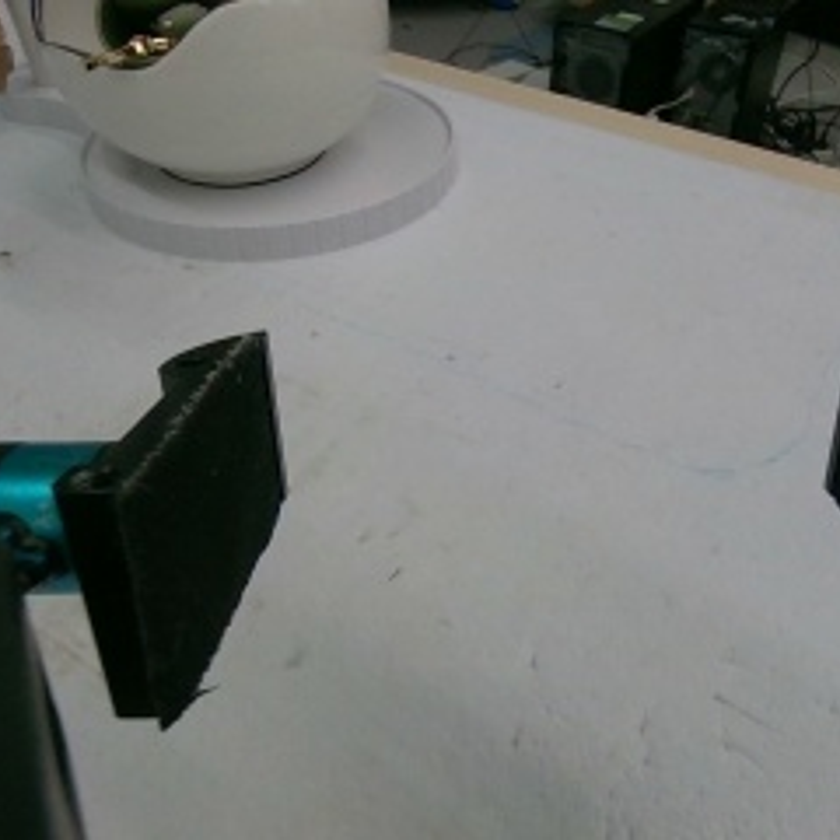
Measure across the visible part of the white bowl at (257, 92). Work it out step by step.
True span ≈ 11.2 cm
Edge pixels: (92, 128), (378, 60)
Apparent span = sqrt((378 - 92)^2 + (128 - 60)^2) = 294 px
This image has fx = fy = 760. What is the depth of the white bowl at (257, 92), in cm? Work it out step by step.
Distance from the camera = focal length * true span / apparent span = 760 * 11.2 / 294 = 29.0 cm
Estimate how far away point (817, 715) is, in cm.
16.8
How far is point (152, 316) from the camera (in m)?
0.27
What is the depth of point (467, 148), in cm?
38.0
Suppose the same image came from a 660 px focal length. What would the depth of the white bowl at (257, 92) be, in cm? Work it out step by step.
Distance from the camera = focal length * true span / apparent span = 660 * 11.2 / 294 = 25.1 cm
